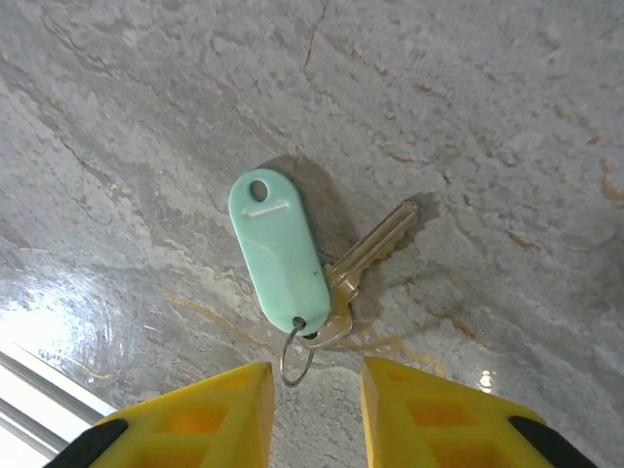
Splitting the picture with one vertical line so the brass key at pixel (375, 249) and the keys at pixel (280, 251) land on different sides, which side gets the keys at pixel (280, 251): left or right?
Answer:
left
If the brass key at pixel (375, 249) were moved slightly rightward in the frame, would it get farther from the keys at pixel (280, 251) in the image?
Answer:
yes
